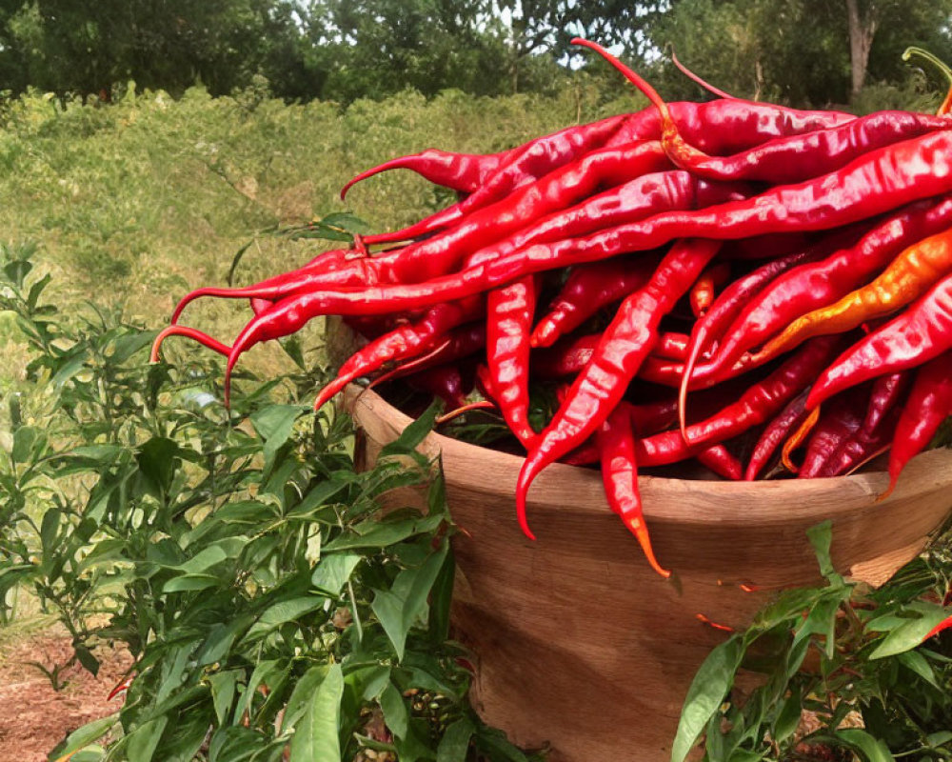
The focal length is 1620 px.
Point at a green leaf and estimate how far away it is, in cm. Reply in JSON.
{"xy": [406, 599], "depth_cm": 62.7}
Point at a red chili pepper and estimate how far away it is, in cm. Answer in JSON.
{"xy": [613, 362], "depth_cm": 65.9}
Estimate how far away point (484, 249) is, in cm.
71.4
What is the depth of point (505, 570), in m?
0.681
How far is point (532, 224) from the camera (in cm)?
71.5
